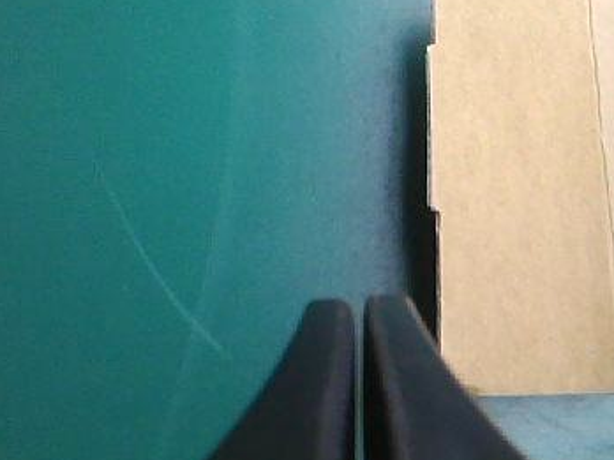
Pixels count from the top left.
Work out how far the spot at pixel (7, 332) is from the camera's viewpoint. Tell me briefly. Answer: Roughly 35.3 centimetres.
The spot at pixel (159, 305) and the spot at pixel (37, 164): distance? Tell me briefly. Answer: Best guess: 7.8 centimetres.
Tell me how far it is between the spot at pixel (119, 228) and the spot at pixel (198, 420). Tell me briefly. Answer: It comes to 8.2 centimetres.
